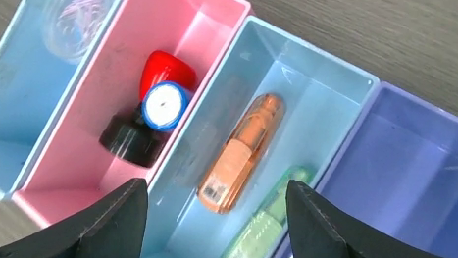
Is the closest approach of the TCP's axis to the pink bin at <174, 13> within 1.7cm? (Y/N) Answer: N
Would the end light-blue bin at <8, 119> remain out ahead of the end effector after it moves 6cm forward? (Y/N) Answer: Y
Is the purple-blue bin at <415, 172> located on the left relative to the gripper in this image? (Y/N) Answer: N
How far must I push the gripper forward so the fingertips line up with the pink bin at <174, 13>? Answer: Projected onto the approach axis, the distance from the fingertips to the pink bin at <174, 13> comes to 15.1cm.
find the forward offset of the purple-blue bin at <415, 172> from the fingertips along the gripper's axis Answer: Depth-wise, along the approach, the purple-blue bin at <415, 172> lies in front of the fingers by 5.0cm.
Is the end light-blue bin at <8, 119> rightward of where the gripper currently is? (Y/N) Answer: N
